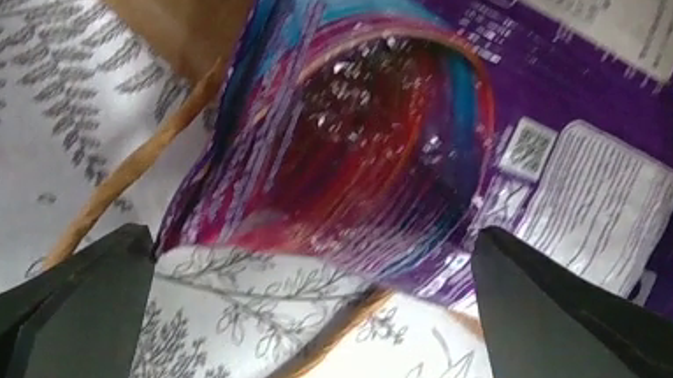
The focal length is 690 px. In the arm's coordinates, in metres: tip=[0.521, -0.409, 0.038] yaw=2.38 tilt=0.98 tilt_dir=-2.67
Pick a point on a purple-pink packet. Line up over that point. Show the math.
Purple-pink packet: pixel (508, 34)
Going straight down, the gripper lands at: (310, 239)
Offset right in the image ~ 0.035 m
Offset up in the image ~ 0.044 m
Image right, in the arm's axes = (cos(yaw), sin(yaw)) = (cos(2.38), sin(2.38)) = (-0.724, 0.690)
Image up, in the arm's axes = (-sin(yaw), cos(yaw)) = (-0.690, -0.724)
Move = offset right * image right + offset up * image up = 0.035 * (-0.724, 0.690) + 0.044 * (-0.690, -0.724) = (-0.056, -0.008) m
New position = tip + move = (0.521, -0.409) + (-0.056, -0.008) = (0.465, -0.417) m
Length of the move = sqrt((-0.056)**2 + (-0.008)**2) = 0.057 m
Lined up to begin with (within 0.02 m)? 0.057 >= 0.02, so no
